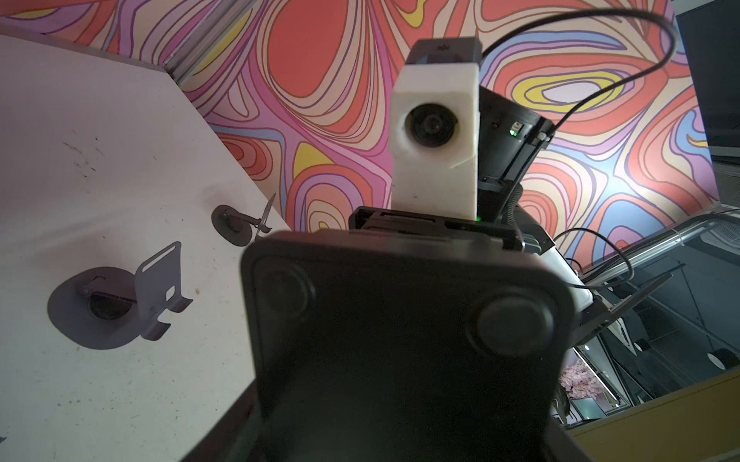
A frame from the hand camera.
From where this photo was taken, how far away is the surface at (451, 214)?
15.6 cm
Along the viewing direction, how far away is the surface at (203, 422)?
29.6 cm
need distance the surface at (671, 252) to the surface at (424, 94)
95.6 cm
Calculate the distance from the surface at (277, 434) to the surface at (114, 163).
46.6 cm
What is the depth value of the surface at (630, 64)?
55.8 cm
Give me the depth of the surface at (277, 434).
7.0 cm
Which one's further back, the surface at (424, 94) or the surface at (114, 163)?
the surface at (114, 163)
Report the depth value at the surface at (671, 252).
66.9 cm
